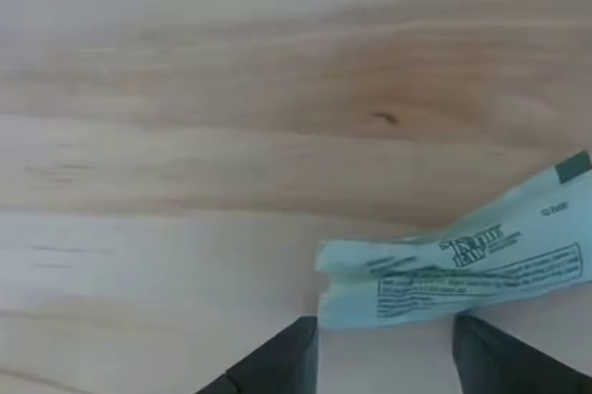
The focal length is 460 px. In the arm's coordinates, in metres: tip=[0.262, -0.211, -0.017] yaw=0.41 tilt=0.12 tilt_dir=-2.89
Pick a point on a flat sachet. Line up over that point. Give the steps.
Flat sachet: at (465, 266)
Where the gripper would land: (389, 333)
Gap right in the picture ≈ 0.015 m
Gap up in the picture ≈ 0.021 m
Picture right, in the arm's axes = (cos(yaw), sin(yaw)) = (cos(0.41), sin(0.41)) = (0.917, 0.399)
Picture up, in the arm's axes = (-sin(yaw), cos(yaw)) = (-0.399, 0.917)
Move = gap right * picture right + gap up * picture up = 0.015 * (0.917, 0.399) + 0.021 * (-0.399, 0.917) = (0.005, 0.025) m
Target = tip + move = (0.262, -0.211) + (0.005, 0.025) = (0.267, -0.186) m
Length of the move = sqrt(0.005^2 + 0.025^2) = 0.025 m
Already lined up (within 0.02 m)? 0.025 >= 0.02, so no
